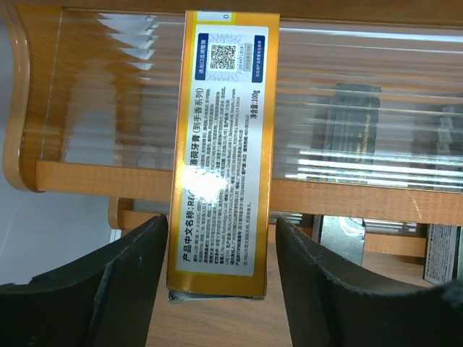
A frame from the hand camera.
From the end effector fingertips to the gold-edged toothpaste carton at (224,159) it is 1.4 inches.
